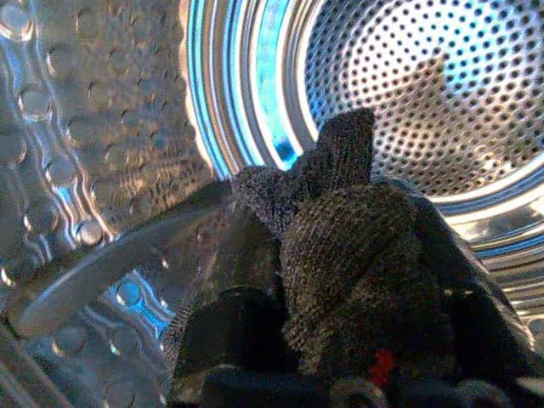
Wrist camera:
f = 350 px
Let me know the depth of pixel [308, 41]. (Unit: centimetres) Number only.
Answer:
46.7
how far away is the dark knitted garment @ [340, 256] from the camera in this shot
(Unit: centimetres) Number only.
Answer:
5.6
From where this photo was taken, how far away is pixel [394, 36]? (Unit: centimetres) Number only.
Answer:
43.4
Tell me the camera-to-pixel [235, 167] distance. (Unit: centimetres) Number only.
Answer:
52.1
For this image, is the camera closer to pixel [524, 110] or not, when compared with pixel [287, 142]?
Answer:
Yes
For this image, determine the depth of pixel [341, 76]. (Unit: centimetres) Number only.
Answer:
47.9
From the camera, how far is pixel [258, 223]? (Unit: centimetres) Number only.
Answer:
6.6
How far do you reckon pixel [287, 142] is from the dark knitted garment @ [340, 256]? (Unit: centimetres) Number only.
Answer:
47.5
